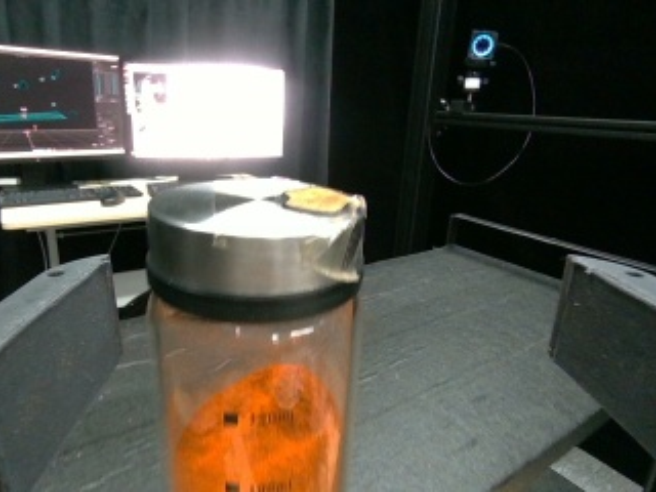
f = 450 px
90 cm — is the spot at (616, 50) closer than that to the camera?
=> Nope.
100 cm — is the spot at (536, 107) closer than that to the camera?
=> Nope.
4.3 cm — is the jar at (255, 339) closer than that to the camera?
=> Nope.
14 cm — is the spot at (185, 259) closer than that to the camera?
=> Yep.
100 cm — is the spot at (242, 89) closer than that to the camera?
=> Nope.
